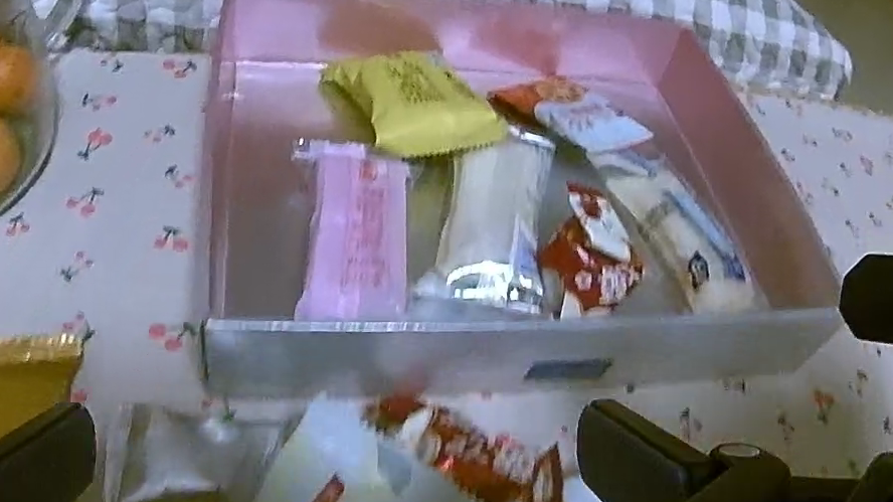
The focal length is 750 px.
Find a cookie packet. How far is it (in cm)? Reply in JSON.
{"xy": [355, 278], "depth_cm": 25.7}
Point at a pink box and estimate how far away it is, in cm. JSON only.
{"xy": [278, 37], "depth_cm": 36.8}
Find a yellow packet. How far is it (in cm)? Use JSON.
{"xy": [417, 105], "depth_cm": 31.1}
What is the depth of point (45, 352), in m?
0.25
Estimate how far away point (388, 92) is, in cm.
31.8
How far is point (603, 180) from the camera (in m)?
0.34
